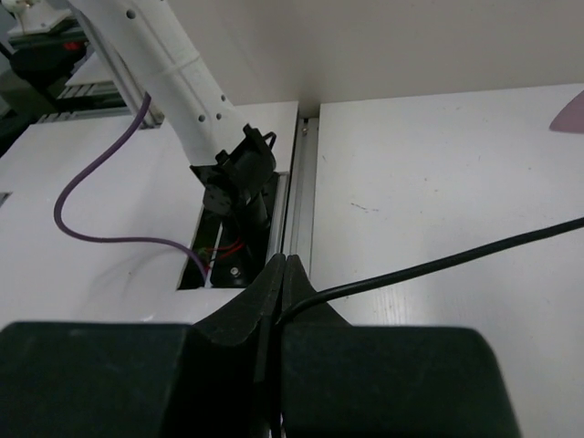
Question: the camera and point (554,34) less than 40 cm apart?
(A) Yes
(B) No
Answer: (B) No

Question: Find out if point (512,285) is farther than 70 cm from the camera
(A) Yes
(B) No
Answer: (B) No

Question: Which has the lower depth value, point (466,171) or point (150,52)?
(A) point (150,52)
(B) point (466,171)
Answer: (A) point (150,52)

Question: Which one is farther, camera-wise: point (536,186) or point (265,268)?
(A) point (265,268)
(B) point (536,186)
Answer: (B) point (536,186)

Question: How far back from the lens is point (172,301)?
(A) 23.7 cm
(B) 44.8 cm
Answer: (B) 44.8 cm

